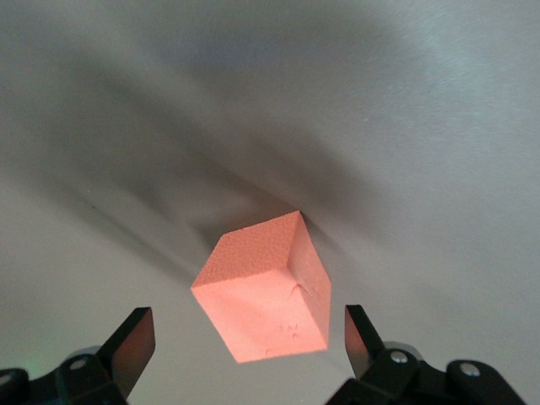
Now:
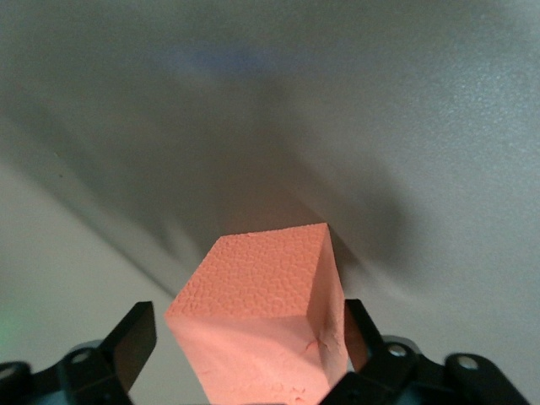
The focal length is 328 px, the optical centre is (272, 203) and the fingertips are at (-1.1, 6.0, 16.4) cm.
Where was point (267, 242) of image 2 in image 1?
[258, 231]
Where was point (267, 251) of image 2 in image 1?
[258, 236]
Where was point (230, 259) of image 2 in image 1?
[232, 246]
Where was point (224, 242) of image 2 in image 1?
[227, 237]
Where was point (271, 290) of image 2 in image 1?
[263, 258]
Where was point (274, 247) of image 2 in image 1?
[263, 233]
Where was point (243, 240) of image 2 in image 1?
[240, 233]
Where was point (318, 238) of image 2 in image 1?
[293, 221]
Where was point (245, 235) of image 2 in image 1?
[241, 230]
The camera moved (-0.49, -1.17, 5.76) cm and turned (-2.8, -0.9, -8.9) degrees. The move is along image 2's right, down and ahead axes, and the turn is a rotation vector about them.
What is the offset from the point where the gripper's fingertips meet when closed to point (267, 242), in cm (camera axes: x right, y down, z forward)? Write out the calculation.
Same point in image 1: (258, 231)
Lens distortion: small
With the camera's turn undone = (258, 231) rotated by (2.8, 0.9, 8.9) degrees = (260, 213)
Disparity in y = 213 − 242 = -29 px
Pixels from centre = 213 − 203 = 10 px
Depth = (focal length × move down − pixels from centre × move ahead) ÷ disparity = (328 × (-1.17) − 10 × 5.76) ÷ (-29) = (-383.76 − 57.6) ÷ (-29) = -441.36 ÷ (-29) = 15.2 cm
Right of the camera = (x − centre x) × depth ÷ focal length = (267 − 272) × 15.2 ÷ 328 = -0.2 cm
Down from the camera = (y − centre y) × depth ÷ focal length = (242 − 203) × 15.2 ÷ 328 = 1.8 cm
Offset = (right, down, depth) − fingertips = (-0.2, 1.8, 15.2) − (-1.1, 6.0, 16.4) = (0.9, -4.2, -1.2) cm
Between the fingers? no
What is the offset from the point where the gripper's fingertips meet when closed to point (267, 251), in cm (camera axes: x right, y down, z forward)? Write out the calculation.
Same point in image 1: (258, 236)
Lens distortion: small
With the camera's turn undone = (258, 236) rotated by (2.8, 0.9, 8.9) degrees = (260, 218)
Disparity in y = 218 − 251 = -33 px
Pixels from centre = 218 − 203 = 15 px
Depth = (focal length × move down − pixels from centre × move ahead) ÷ disparity = (328 × (-1.17) − 15 × 5.76) ÷ (-33) = (-383.76 − 86.4) ÷ (-33) = -470.16 ÷ (-33) = 14.2 cm
Right of the camera = (x − centre x) × depth ÷ focal length = (267 − 272) × 14.2 ÷ 328 = -0.2 cm
Down from the camera = (y − centre y) × depth ÷ focal length = (251 − 203) × 14.2 ÷ 328 = 2.1 cm
Offset = (right, down, depth) − fingertips = (-0.2, 2.1, 14.2) − (-1.1, 6.0, 16.4) = (0.9, -3.9, -2.2) cm
Between the fingers? no
